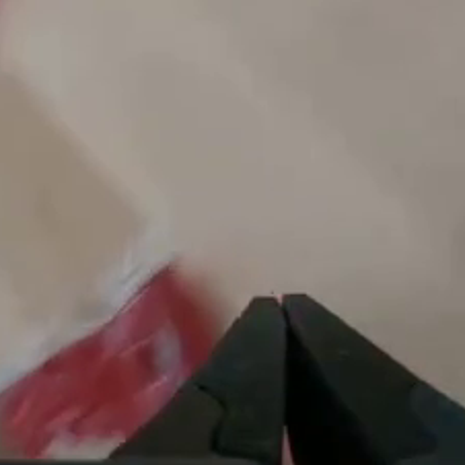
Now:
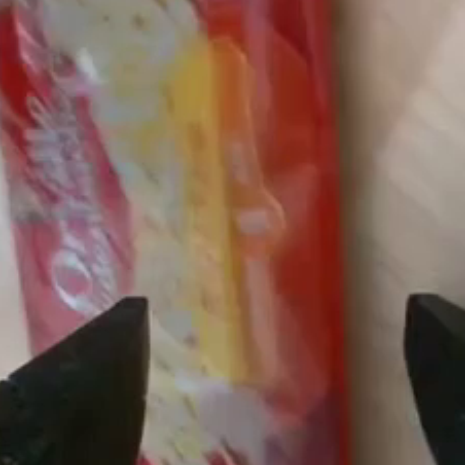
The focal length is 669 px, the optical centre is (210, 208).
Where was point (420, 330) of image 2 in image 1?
on the gripper
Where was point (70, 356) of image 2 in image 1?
on the gripper
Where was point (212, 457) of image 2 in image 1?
out of view
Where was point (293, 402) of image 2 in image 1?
out of view
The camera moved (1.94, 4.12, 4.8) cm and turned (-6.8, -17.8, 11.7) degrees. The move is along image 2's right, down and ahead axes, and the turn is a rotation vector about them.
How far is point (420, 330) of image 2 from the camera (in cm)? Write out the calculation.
Same point in image 1: it moves with the camera, so can't triangulate
Depth: about 10.0 cm
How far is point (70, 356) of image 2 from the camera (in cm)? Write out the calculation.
Same point in image 1: it moves with the camera, so can't triangulate
Depth: about 8.1 cm
